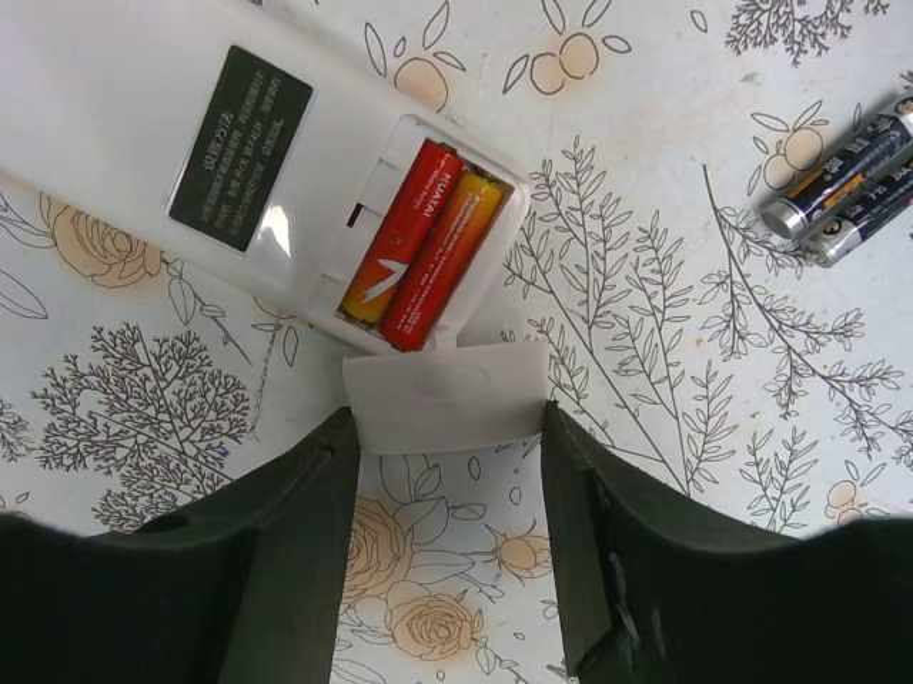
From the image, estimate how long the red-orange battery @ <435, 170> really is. 0.043 m.
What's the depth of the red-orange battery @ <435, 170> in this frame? 0.120 m.
